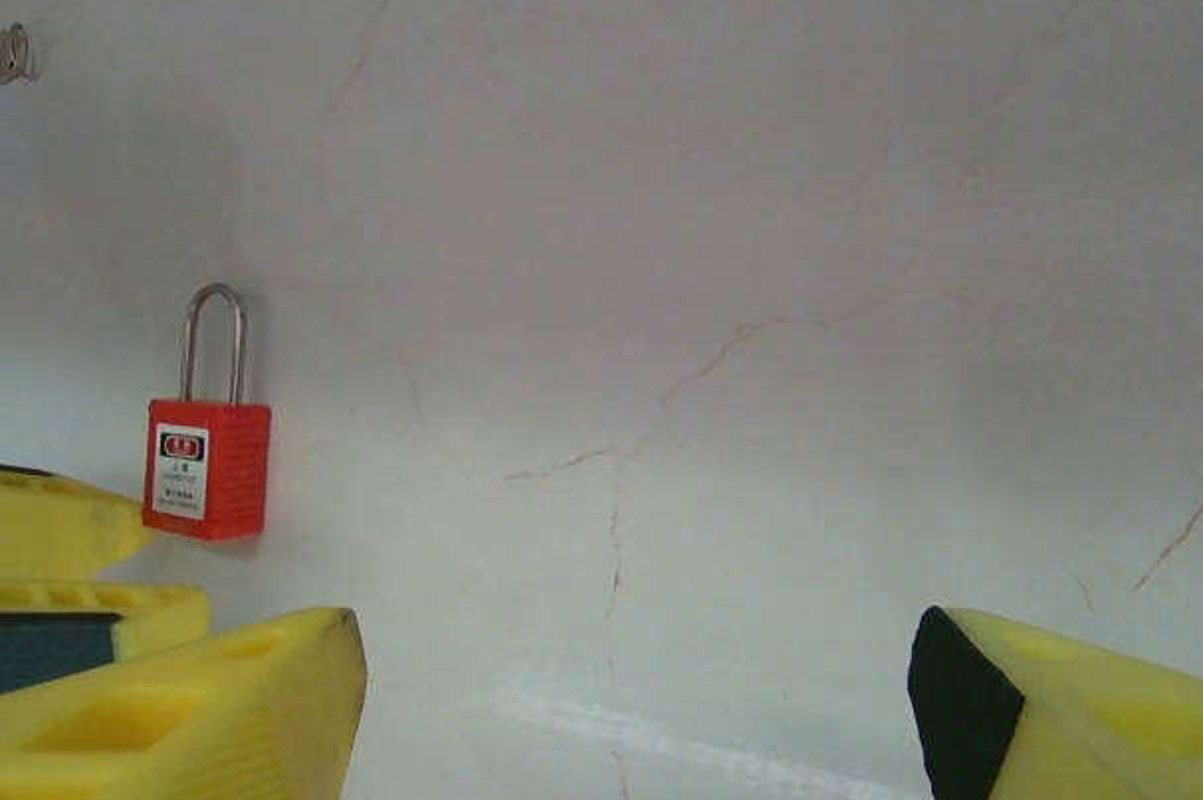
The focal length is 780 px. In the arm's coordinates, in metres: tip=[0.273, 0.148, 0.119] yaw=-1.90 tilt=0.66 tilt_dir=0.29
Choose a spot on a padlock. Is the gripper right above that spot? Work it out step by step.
Padlock: at (209, 444)
Where the gripper would land: (818, 533)
Error right in the image ~ -0.195 m
Error up in the image ~ 0.018 m
Image right, in the arm's axes = (cos(yaw), sin(yaw)) = (cos(-1.90), sin(-1.90)) = (-0.323, -0.946)
Image up, in the arm's axes = (-sin(yaw), cos(yaw)) = (0.946, -0.323)
Move = error right * image right + error up * image up = -0.195 * (-0.323, -0.946) + 0.018 * (0.946, -0.323) = (0.080, 0.179) m
Target = tip + move = (0.273, 0.148) + (0.080, 0.179) = (0.353, 0.327) m
Distance to move = sqrt(0.080**2 + 0.179**2) = 0.196 m
Lined up (within 0.02 m)? 0.196 >= 0.02, so no
